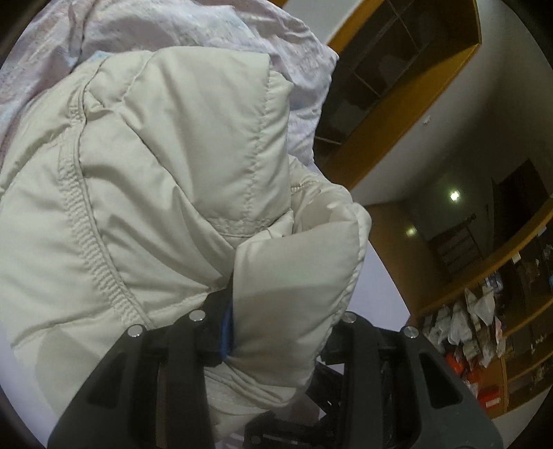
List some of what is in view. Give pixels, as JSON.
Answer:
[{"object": "cream quilted puffer jacket", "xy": [155, 193]}]

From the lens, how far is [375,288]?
387 mm

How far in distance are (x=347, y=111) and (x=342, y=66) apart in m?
0.344

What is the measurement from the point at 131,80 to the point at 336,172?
1.471 meters

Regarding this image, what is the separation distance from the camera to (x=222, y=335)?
7.1 centimetres

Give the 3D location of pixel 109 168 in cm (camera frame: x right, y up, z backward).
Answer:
(-9.2, 3.1, -8.8)

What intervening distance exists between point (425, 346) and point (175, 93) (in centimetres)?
17.1

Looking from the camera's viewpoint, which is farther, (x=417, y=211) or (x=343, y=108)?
(x=417, y=211)

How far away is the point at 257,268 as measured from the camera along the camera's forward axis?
7.8 centimetres

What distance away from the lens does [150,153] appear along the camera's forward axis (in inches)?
4.01

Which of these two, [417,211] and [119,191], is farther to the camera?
[417,211]

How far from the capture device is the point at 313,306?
0.069 metres

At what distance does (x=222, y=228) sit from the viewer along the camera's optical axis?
0.108m

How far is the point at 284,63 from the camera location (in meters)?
0.327

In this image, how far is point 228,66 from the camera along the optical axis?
95 mm

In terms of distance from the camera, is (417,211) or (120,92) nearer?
(120,92)

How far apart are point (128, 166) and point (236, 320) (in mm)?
97

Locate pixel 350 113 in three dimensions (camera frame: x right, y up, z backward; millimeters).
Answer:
(466, 693, -1139)
